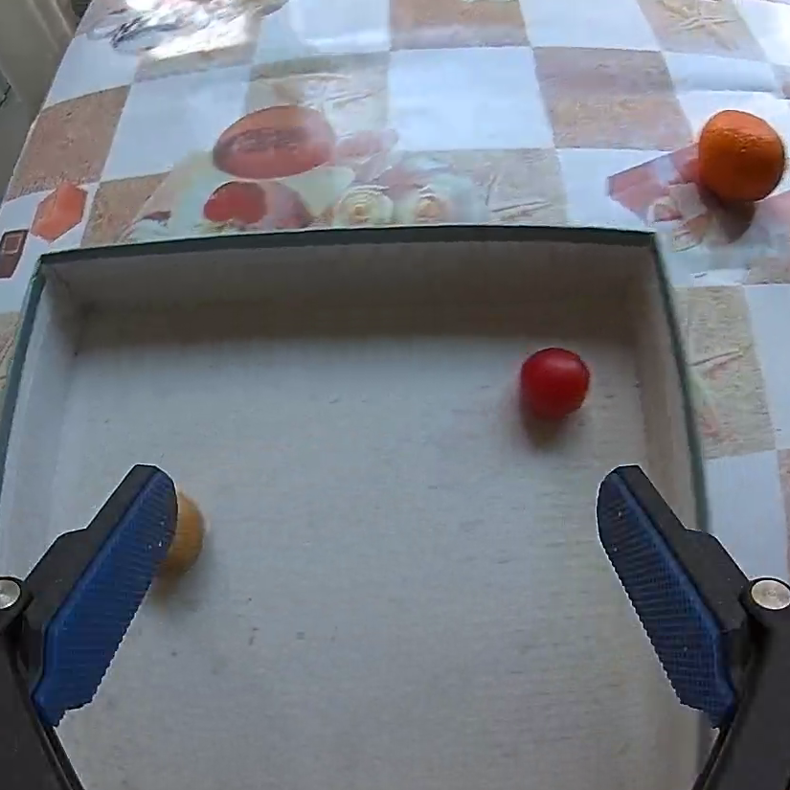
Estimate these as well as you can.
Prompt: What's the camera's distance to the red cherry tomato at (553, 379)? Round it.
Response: The red cherry tomato at (553, 379) sits about 17 centimetres away.

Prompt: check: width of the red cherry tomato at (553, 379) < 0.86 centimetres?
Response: Nope.

